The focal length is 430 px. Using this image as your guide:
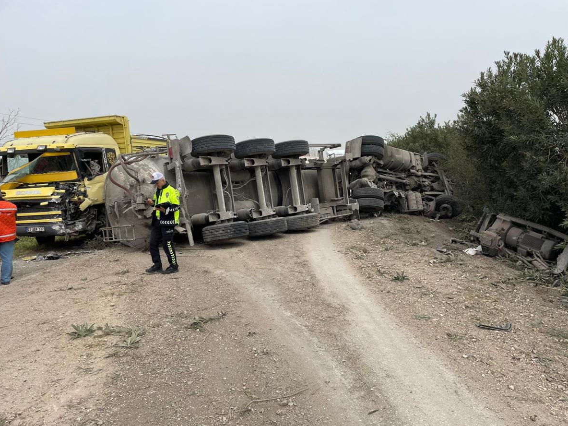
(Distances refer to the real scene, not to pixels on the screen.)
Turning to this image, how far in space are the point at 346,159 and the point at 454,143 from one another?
3.46 meters

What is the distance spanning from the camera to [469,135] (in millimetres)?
8834

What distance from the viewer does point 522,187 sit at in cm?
770

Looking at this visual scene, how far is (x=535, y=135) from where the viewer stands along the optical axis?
692cm

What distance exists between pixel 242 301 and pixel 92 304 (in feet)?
5.92

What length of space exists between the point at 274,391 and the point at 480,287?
3718 mm

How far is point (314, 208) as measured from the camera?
1061 cm

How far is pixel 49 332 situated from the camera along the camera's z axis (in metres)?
4.31

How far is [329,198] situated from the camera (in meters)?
11.5

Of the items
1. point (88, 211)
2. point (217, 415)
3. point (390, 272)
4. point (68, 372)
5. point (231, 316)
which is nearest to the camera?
point (217, 415)

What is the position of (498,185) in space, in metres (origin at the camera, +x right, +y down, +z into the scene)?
(4.33, -0.56, 8.61)

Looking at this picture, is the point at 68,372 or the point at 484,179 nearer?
the point at 68,372

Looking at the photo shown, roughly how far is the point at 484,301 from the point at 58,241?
1039cm

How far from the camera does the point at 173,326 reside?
4.34 meters

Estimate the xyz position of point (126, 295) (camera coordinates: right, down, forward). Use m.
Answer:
(-2.00, 1.05, 5.43)

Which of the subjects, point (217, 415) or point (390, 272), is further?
point (390, 272)

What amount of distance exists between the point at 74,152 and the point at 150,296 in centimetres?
592

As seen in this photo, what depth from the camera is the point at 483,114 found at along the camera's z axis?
8.54m

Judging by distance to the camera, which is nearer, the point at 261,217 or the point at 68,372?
the point at 68,372

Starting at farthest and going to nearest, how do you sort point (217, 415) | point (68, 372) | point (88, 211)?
point (88, 211), point (68, 372), point (217, 415)

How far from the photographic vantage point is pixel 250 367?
11.6 ft

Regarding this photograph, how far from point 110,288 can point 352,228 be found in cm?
571

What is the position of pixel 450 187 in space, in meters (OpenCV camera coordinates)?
(5.58, -0.86, 14.29)
